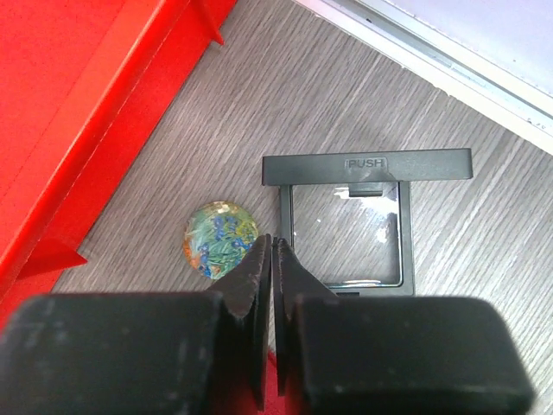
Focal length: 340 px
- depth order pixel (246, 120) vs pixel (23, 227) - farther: Pixel (246, 120).
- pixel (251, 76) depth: 195 millimeters.
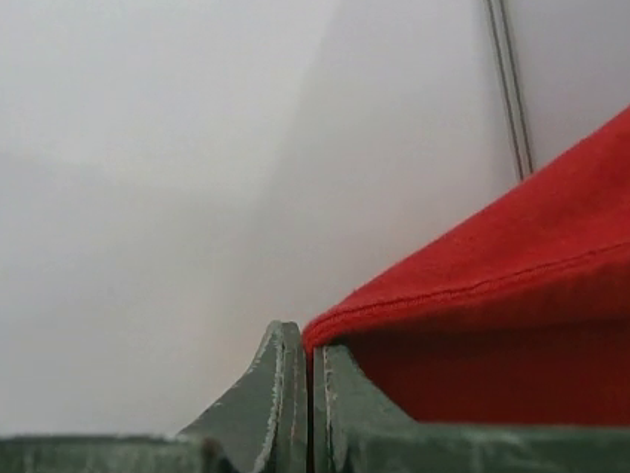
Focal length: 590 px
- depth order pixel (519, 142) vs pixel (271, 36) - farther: Pixel (519, 142).
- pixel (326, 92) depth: 948 millimeters.
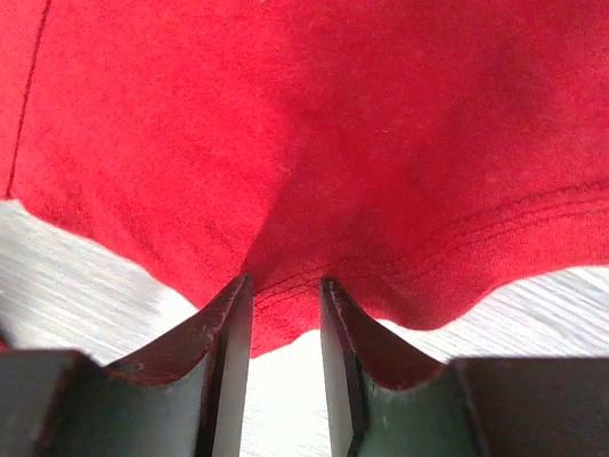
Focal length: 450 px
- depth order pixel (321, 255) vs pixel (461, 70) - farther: Pixel (321, 255).
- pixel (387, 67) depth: 105 millimeters.
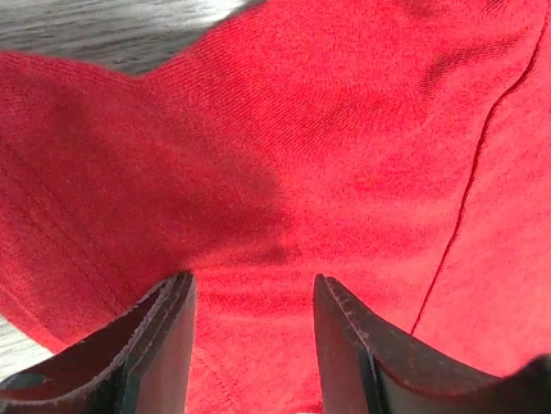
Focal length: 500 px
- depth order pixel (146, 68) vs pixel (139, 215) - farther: Pixel (139, 215).
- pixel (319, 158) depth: 143 millimeters.
